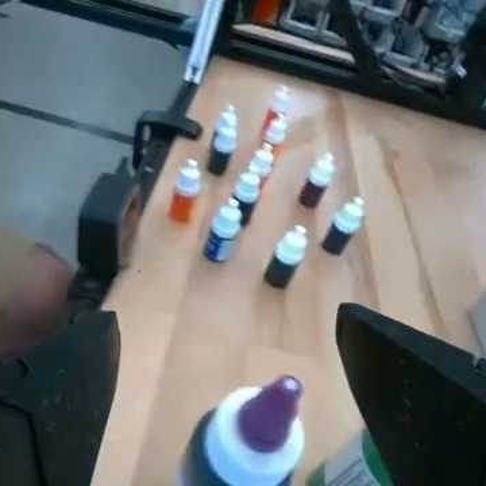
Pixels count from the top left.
The bottle at (245, 450) is the target. How far do I shift sideways and vertically to align (centimeters)? Count left and down as positive.
(-0.5, +4.1)

